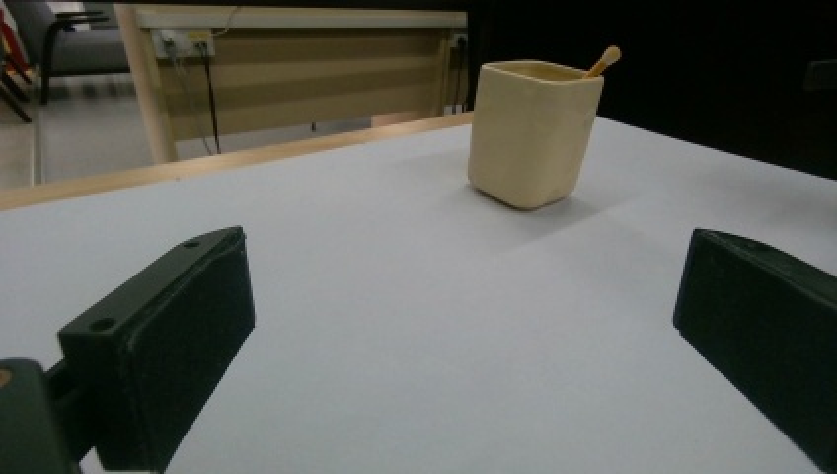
The real-world width of the cup is close to 4 inches.
The cup sits 13 inches from the camera.
